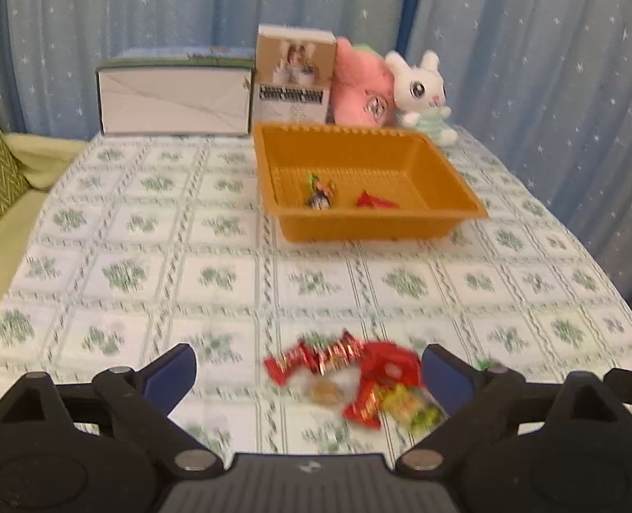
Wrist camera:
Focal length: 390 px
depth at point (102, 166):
51.7cm
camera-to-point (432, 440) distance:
6.6cm
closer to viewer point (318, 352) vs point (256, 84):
point (318, 352)
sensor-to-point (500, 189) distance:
63.7cm
